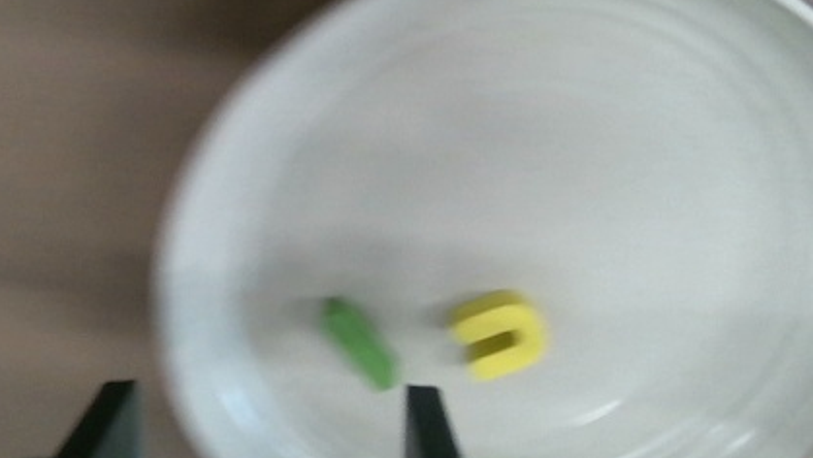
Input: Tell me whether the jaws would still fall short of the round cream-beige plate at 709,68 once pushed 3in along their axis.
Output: No
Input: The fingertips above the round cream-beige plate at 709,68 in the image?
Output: No
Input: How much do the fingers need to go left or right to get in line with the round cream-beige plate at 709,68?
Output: 4in right
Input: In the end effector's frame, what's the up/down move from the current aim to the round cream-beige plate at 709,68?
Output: 3in up
